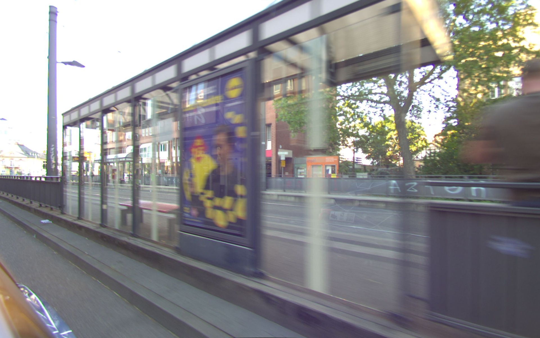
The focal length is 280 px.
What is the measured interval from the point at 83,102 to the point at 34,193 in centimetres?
541

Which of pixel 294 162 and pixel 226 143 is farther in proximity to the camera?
pixel 226 143

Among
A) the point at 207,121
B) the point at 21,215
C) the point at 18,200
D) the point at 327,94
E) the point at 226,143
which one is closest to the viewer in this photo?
the point at 327,94

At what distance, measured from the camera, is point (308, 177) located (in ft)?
7.61

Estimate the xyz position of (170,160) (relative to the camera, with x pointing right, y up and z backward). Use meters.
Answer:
(-13.94, 1.09, -41.06)

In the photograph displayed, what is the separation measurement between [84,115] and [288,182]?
5681 mm

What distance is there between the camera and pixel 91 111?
5.84 m

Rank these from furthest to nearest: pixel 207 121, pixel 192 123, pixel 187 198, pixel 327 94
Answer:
pixel 187 198 > pixel 192 123 > pixel 207 121 > pixel 327 94

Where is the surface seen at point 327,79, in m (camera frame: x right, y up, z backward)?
(0.51, 0.70, -2.30)

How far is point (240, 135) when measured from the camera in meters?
2.93

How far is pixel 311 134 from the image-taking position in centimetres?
233

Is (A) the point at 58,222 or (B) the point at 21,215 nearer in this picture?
(A) the point at 58,222

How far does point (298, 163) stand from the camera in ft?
7.78

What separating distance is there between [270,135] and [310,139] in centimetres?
58

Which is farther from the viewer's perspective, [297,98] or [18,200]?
[18,200]

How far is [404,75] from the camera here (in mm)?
1884

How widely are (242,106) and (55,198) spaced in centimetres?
736

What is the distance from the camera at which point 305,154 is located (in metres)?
2.34

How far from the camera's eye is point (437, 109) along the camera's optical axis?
19491mm

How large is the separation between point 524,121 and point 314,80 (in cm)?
138

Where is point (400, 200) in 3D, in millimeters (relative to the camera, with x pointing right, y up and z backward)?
(4791, -1129, -9989)

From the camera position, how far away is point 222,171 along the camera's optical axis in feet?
10.1

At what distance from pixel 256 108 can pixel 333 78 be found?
2.59 ft
